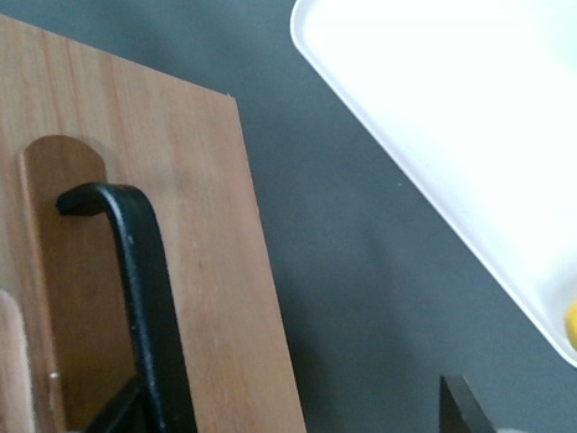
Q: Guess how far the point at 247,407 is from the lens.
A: approx. 19.6 centimetres
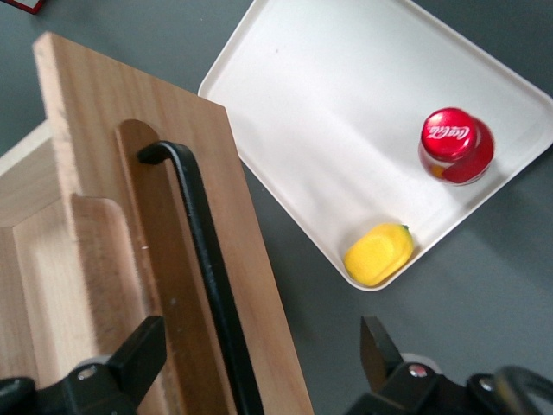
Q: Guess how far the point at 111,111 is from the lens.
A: approx. 17.2 centimetres
